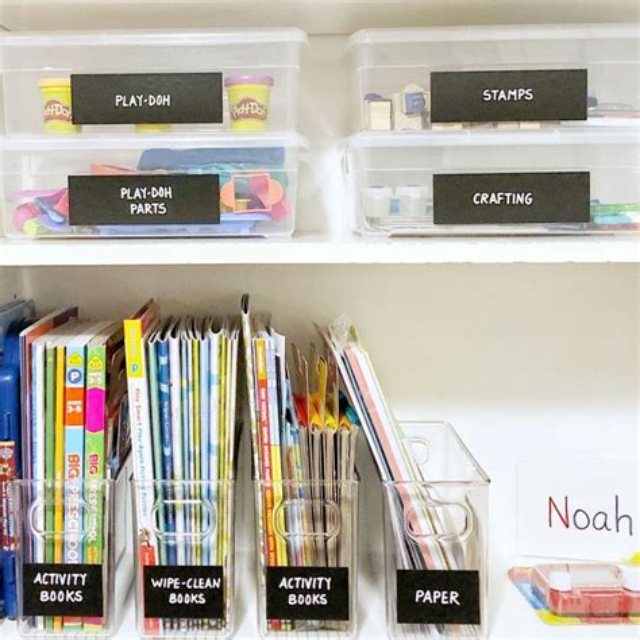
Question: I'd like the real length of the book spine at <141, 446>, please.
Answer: 0.31 m

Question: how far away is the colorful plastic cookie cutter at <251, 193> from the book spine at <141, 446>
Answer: 0.28 m

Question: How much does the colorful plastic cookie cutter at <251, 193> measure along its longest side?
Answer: 0.06 m

